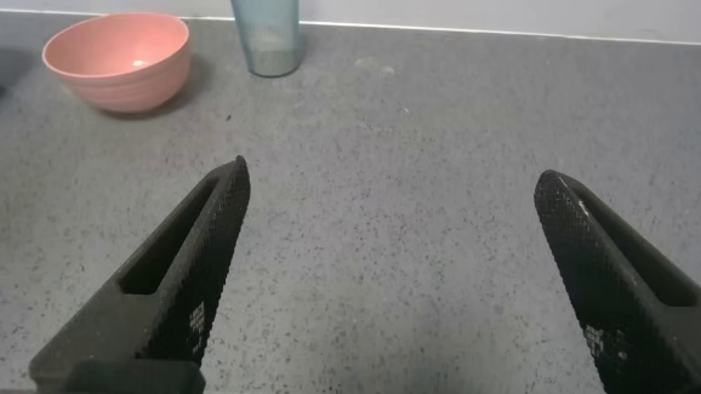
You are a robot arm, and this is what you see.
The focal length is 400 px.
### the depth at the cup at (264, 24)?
About 46.9 cm

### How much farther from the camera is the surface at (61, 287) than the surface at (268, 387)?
About 4.7 cm

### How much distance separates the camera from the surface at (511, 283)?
About 32.1 cm

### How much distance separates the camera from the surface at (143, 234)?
About 34.8 cm

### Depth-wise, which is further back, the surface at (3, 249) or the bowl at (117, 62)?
The bowl at (117, 62)

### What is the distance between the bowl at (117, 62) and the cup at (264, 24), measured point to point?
About 18.9 cm

